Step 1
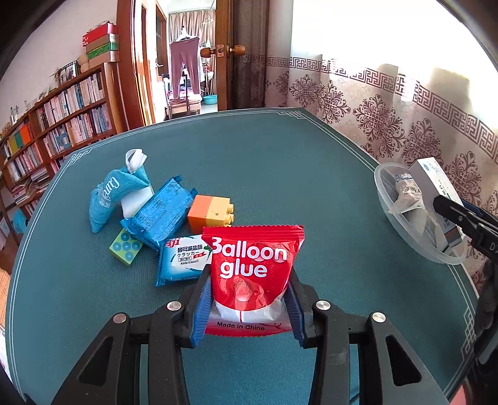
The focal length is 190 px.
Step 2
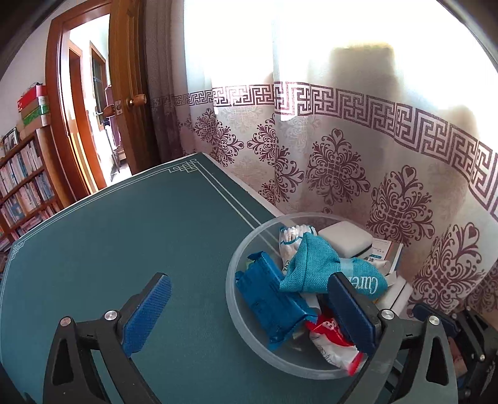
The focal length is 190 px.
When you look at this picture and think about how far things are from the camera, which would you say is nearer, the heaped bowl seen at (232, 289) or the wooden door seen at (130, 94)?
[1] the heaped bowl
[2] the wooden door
1
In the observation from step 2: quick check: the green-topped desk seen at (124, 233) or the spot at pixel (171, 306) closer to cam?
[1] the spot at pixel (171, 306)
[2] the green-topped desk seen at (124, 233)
1
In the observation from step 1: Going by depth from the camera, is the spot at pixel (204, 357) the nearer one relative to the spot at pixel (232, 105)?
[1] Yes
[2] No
1
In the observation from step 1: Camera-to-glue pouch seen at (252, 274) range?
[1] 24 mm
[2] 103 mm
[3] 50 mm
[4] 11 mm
2
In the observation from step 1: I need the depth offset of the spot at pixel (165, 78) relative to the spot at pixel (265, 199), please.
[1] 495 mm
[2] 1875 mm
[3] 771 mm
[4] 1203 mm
2
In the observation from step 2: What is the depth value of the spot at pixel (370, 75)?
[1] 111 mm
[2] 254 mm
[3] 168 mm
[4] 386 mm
3
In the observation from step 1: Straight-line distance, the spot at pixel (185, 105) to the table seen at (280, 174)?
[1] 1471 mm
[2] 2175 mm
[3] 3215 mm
3
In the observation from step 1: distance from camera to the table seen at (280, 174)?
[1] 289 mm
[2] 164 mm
1
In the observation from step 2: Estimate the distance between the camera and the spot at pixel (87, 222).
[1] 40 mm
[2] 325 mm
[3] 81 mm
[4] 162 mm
2
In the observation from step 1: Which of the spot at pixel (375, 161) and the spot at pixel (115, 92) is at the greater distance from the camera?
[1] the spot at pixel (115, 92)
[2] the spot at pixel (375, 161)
1
